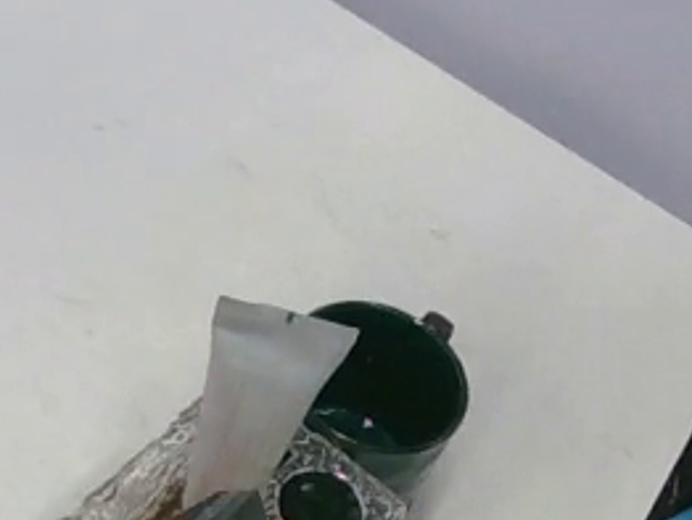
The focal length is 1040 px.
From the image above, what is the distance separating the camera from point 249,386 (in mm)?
394

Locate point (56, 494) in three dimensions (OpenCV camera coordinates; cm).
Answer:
(-13.9, 11.5, 52.1)

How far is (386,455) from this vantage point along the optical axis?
453mm

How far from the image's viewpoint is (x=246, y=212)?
698mm

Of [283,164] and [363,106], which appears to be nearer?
[283,164]

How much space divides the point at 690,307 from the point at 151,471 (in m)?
0.491

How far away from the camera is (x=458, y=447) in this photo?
610mm

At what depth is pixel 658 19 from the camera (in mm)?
811

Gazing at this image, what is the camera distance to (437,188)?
0.777 metres

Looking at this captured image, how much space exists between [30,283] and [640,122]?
503mm

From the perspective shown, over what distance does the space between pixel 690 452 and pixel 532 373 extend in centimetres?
40.8

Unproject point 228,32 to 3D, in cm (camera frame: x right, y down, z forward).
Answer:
(-8.3, -16.6, 82.8)

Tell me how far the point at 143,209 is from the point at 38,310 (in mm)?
105

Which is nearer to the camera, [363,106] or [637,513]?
[637,513]

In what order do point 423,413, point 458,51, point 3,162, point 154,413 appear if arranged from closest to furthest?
1. point 423,413
2. point 154,413
3. point 3,162
4. point 458,51

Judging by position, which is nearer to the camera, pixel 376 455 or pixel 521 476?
pixel 376 455

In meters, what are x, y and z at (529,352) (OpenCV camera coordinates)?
(0.123, 0.061, 0.686)

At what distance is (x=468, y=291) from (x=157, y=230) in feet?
0.669

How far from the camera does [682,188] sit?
0.871 meters

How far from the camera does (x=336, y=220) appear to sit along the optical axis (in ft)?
2.362

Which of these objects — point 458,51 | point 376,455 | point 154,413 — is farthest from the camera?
point 458,51

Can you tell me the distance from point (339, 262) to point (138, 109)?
0.171 metres

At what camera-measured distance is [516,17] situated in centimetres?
87.2
